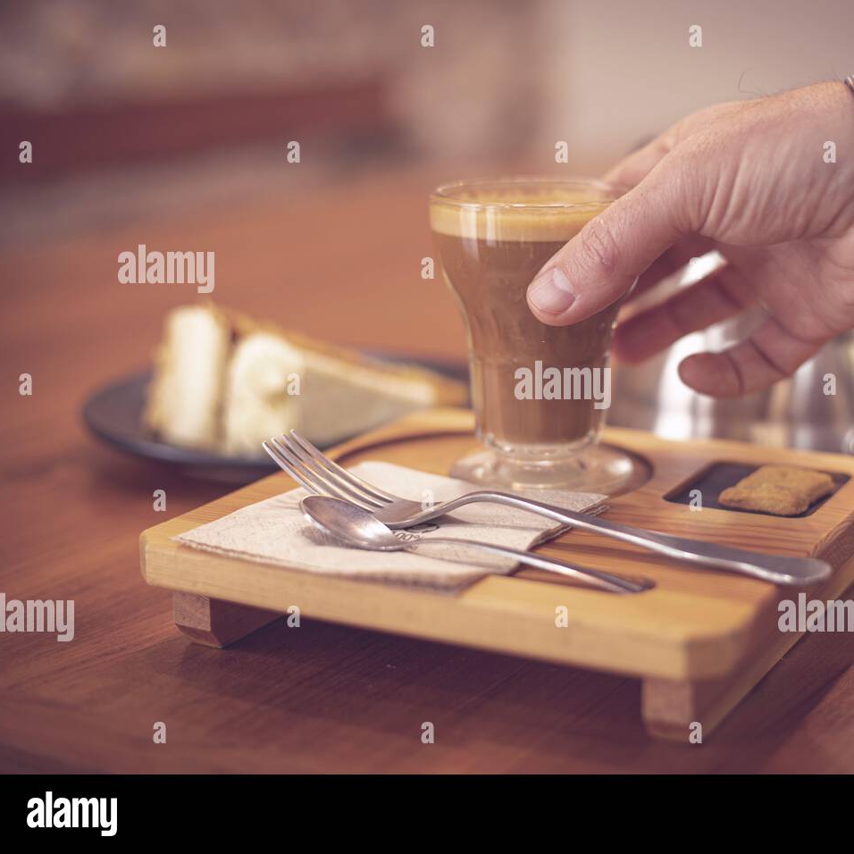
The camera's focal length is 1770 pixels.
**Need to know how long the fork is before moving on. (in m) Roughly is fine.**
About 0.17 m

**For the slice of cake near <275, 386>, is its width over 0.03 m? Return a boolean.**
True

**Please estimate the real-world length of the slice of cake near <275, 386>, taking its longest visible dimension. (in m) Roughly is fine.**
About 0.13 m

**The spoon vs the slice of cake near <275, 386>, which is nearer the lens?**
The spoon

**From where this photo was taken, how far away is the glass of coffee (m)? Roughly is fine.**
About 0.59 m

